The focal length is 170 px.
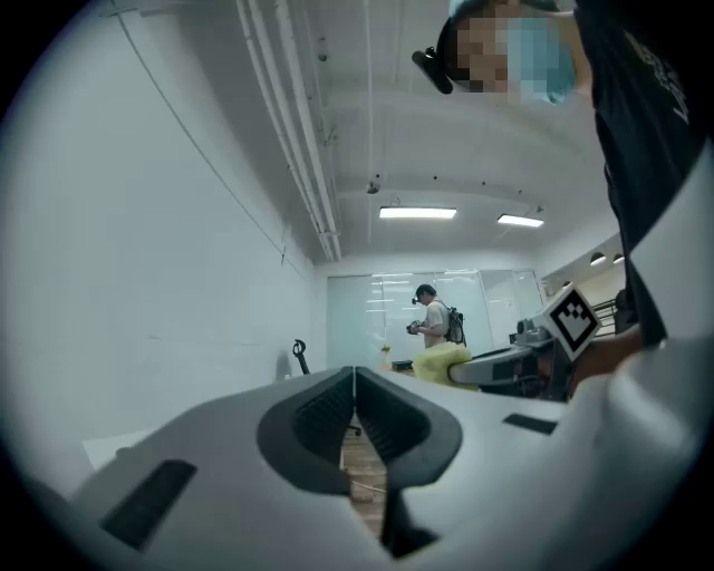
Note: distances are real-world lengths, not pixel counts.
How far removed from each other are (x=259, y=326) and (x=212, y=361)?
609mm

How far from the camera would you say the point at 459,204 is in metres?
2.961

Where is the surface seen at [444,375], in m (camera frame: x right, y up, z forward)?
(0.109, -0.112, 0.182)

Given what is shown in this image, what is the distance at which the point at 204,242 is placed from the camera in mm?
845

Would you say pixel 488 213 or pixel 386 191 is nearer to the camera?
pixel 386 191

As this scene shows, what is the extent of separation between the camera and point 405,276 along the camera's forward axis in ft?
11.120

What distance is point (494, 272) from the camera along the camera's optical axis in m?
3.368

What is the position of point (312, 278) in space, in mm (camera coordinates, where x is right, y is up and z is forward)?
(-865, 151, 3273)

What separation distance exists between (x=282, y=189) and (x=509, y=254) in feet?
17.130

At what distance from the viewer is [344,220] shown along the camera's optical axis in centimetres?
346.7

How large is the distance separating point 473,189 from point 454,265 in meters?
1.651

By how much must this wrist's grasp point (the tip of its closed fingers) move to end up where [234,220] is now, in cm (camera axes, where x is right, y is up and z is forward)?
(-98.3, 58.1, 102.0)

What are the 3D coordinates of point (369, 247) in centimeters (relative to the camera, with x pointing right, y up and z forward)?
(28.2, 83.2, 353.4)

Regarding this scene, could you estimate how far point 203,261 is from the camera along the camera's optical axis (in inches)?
33.16

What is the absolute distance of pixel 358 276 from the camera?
3.368 metres

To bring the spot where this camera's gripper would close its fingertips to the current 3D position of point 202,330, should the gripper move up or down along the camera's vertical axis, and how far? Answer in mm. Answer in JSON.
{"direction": "down", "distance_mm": 220}

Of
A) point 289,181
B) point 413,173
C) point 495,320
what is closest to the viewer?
point 289,181

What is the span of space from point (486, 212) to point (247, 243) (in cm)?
448.9

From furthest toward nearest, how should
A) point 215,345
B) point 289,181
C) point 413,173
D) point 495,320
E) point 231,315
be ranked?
point 495,320 → point 413,173 → point 289,181 → point 231,315 → point 215,345

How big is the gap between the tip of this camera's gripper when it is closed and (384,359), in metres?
3.054

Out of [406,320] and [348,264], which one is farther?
[348,264]

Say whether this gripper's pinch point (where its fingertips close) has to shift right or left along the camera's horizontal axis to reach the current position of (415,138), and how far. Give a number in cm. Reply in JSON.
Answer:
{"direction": "right", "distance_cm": 89.0}

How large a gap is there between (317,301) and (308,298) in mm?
242

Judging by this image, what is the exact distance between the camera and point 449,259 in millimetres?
3433

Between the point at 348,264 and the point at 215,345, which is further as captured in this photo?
the point at 348,264

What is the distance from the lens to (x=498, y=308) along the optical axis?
121.92 inches

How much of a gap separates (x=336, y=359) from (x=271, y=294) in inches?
68.41
